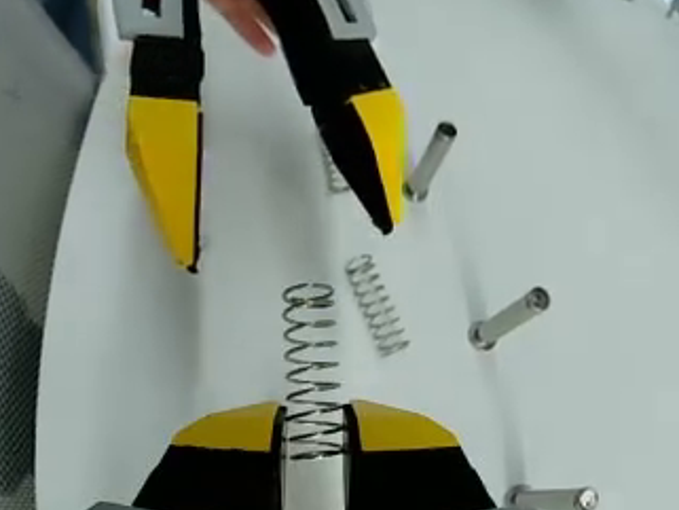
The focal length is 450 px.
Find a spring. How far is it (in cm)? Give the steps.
Location: (369, 286)
Edge pixels: (355, 259), (396, 352)
Size in the image = √((396 - 355)² + (352 - 259)²) = 102 px
Physical size ≈ 5.4 cm
Depth = focal length × physical size / size in the image = 450 × 5.4 / 102 = 23.8 cm
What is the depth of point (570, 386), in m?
0.206
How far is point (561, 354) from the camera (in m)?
0.217
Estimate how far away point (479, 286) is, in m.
0.236
